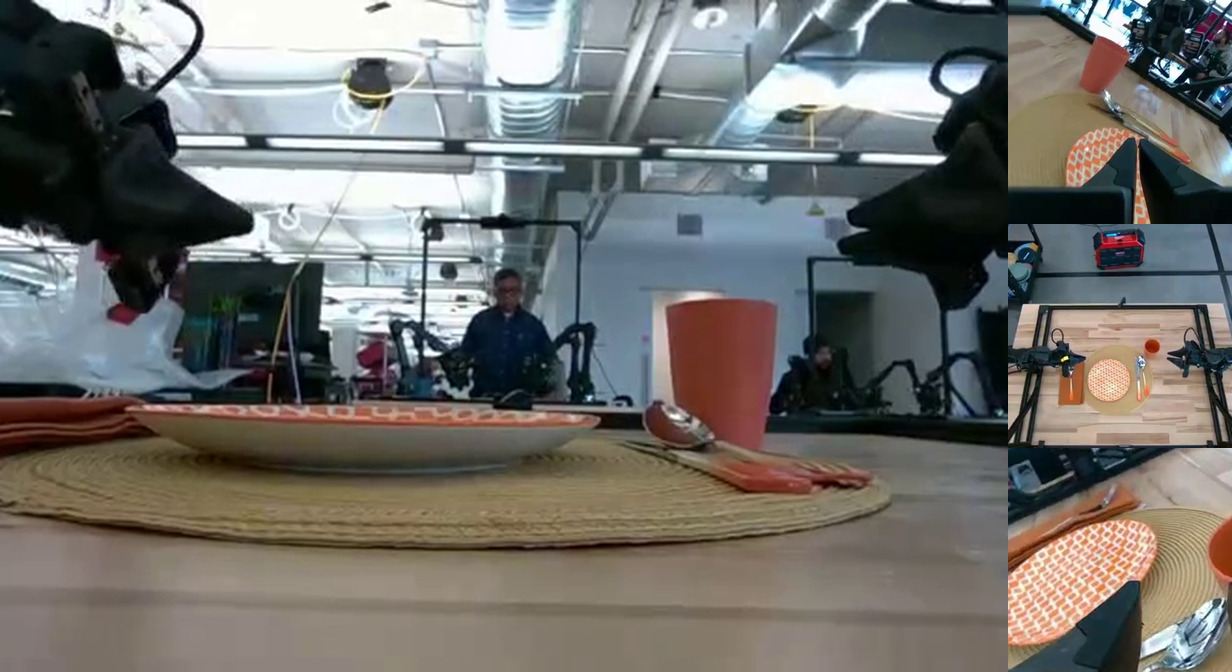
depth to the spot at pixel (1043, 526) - 623 mm.
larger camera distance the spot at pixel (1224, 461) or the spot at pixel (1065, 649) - The spot at pixel (1224, 461).
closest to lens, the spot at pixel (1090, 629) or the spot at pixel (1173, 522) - The spot at pixel (1090, 629).
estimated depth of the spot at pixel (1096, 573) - 401 mm.
